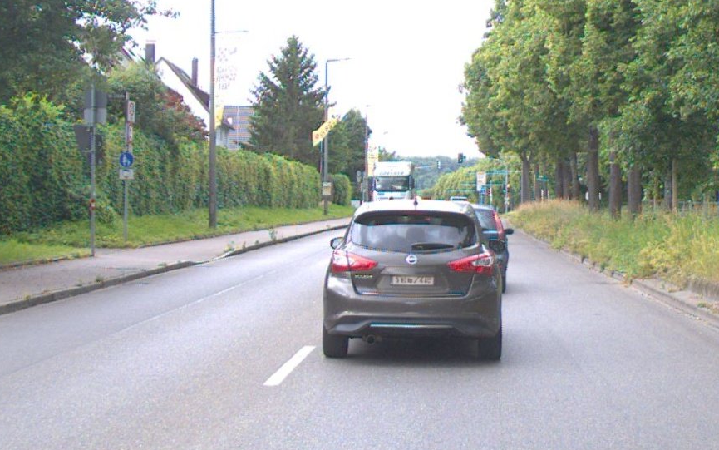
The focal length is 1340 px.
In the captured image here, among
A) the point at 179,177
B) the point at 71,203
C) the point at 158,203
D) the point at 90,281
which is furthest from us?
the point at 179,177

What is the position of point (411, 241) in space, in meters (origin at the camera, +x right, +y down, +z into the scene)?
(0.48, 0.15, 12.56)

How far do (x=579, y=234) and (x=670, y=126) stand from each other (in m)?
7.64

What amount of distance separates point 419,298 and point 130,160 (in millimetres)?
27866

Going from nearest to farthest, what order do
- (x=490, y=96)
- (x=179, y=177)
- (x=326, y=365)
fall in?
(x=326, y=365)
(x=179, y=177)
(x=490, y=96)

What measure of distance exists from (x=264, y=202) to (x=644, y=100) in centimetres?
4543

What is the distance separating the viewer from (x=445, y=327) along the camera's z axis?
12.4 meters

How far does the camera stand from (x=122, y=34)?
27559 millimetres

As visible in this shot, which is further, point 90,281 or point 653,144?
point 653,144

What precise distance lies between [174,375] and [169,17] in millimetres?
15728

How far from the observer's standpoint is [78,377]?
489 inches

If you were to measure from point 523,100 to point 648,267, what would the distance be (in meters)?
35.3

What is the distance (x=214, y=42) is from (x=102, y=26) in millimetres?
23321

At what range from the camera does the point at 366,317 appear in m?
12.5

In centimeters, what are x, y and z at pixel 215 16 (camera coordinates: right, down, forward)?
(-550, -768, 5246)

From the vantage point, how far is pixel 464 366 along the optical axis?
42.5 ft

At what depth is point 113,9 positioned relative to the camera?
25932 mm

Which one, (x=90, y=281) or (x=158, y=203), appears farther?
(x=158, y=203)

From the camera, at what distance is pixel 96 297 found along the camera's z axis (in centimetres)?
2285

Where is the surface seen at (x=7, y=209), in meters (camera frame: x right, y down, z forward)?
(-9.92, -0.44, 39.23)

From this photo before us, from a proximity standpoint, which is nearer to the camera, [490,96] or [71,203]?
[71,203]

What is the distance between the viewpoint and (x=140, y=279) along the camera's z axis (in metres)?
27.9

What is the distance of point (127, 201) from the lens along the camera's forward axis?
39.3 metres
